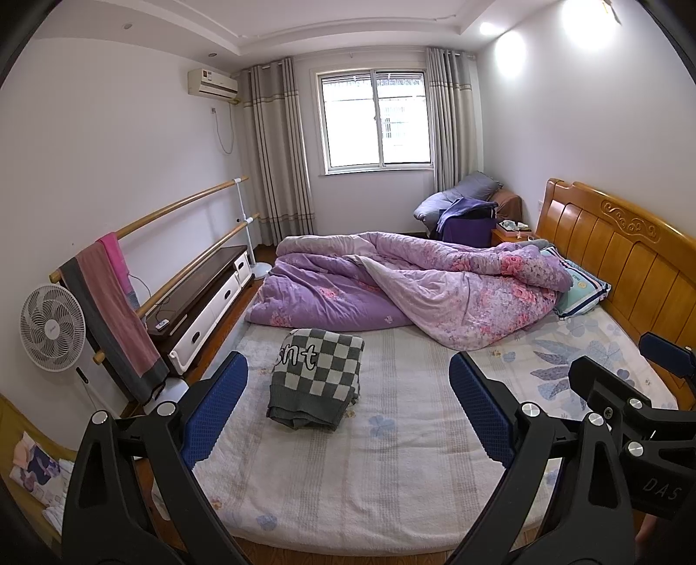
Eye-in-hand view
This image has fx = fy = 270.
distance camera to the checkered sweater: 77.7cm
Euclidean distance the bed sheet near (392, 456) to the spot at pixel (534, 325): 90.4cm
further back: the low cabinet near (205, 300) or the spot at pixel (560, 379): The low cabinet near (205, 300)
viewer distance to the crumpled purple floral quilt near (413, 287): 117.3cm
